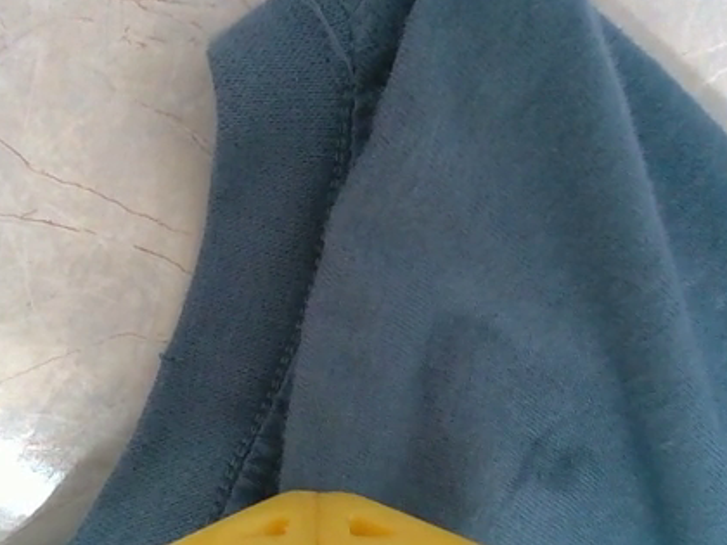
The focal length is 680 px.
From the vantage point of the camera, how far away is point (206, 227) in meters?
0.101

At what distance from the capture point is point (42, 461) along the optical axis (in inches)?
4.17

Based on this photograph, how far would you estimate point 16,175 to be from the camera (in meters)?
0.096

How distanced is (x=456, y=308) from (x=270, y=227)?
3.0cm

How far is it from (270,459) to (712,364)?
0.071 m

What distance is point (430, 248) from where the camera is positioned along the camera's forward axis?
99 millimetres

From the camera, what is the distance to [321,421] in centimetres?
10.0

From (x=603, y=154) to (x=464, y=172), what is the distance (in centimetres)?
1.9

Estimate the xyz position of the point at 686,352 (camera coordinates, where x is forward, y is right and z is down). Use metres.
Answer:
(0.104, 0.048, 0.012)

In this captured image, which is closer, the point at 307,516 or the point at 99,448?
the point at 307,516

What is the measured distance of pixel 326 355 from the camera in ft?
0.323

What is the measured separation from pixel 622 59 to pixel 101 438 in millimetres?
101

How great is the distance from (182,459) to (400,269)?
0.044 m

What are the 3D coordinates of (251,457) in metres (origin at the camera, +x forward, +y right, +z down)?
(0.102, -0.017, 0.028)

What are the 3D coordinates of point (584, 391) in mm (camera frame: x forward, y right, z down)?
(106, 34, 18)

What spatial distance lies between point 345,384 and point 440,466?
0.020 meters

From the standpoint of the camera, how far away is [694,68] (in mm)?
112

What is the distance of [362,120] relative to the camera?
9.7cm

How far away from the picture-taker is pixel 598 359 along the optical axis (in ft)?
0.345

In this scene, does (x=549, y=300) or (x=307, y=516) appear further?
(x=549, y=300)
